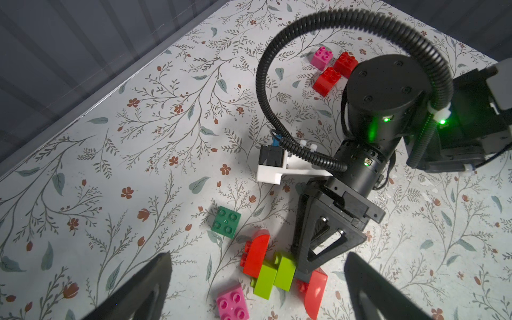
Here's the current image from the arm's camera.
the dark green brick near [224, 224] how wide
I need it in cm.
My estimate is 3.1 centimetres.
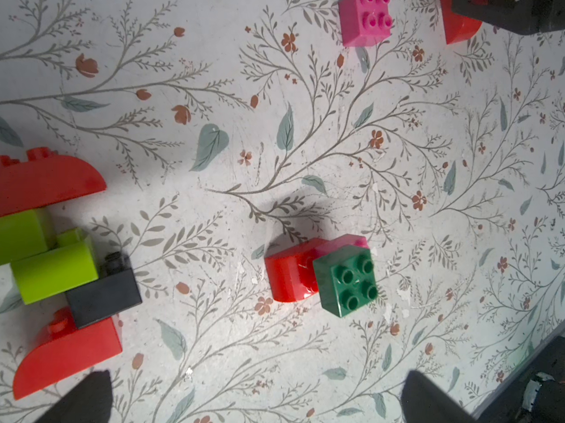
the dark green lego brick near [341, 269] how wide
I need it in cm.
My estimate is 3.5 centimetres.
